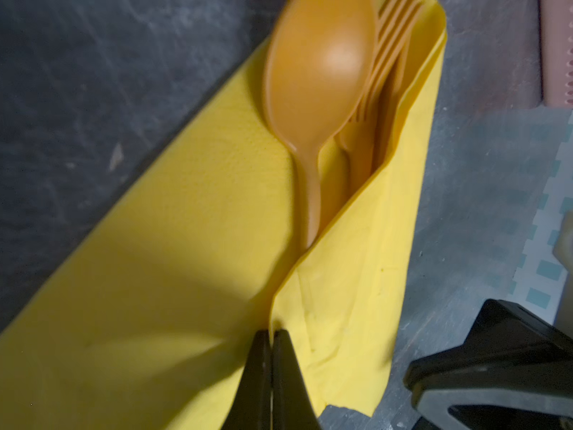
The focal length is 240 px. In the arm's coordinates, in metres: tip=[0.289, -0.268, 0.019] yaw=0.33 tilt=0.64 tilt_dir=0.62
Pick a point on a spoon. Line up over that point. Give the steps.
Spoon: pixel (320, 56)
Going straight down, the gripper lands at: (266, 343)
Gap right in the picture ≈ 0.012 m
Gap up in the picture ≈ 0.095 m
Picture right, in the arm's axes = (cos(yaw), sin(yaw)) = (cos(0.33), sin(0.33)) = (0.946, 0.324)
Picture up, in the arm's axes = (-sin(yaw), cos(yaw)) = (-0.324, 0.946)
Move = gap right * picture right + gap up * picture up = 0.012 * (0.946, 0.324) + 0.095 * (-0.324, 0.946) = (-0.019, 0.094) m
Target = tip + move = (0.289, -0.268) + (-0.019, 0.094) = (0.270, -0.174) m
Length of the move = sqrt((-0.019)^2 + 0.094^2) = 0.096 m
Lined up before the move (within 0.02 m)? 0.096 >= 0.02, so no
